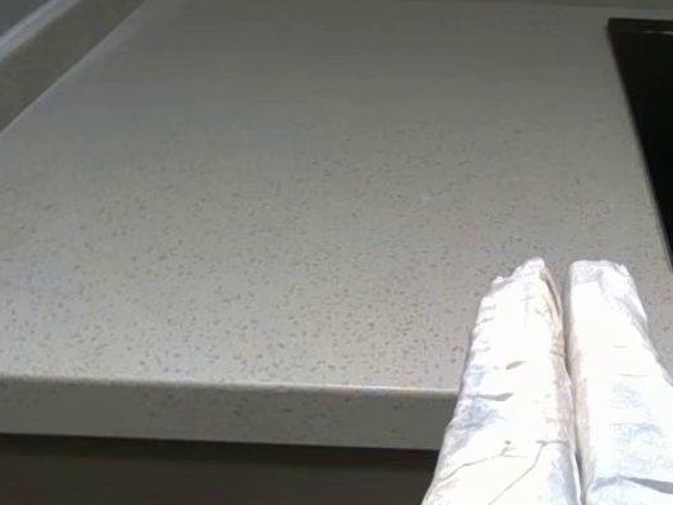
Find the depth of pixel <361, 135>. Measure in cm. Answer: roughly 63.9 cm
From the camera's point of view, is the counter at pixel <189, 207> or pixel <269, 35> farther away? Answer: pixel <269, 35>
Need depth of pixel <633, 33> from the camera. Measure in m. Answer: roughly 0.790 m
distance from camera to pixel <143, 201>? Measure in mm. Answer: roughly 571 mm
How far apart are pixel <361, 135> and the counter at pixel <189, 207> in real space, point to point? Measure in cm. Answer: roughly 14.6 cm
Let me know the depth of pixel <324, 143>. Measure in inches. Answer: roughly 24.7 in
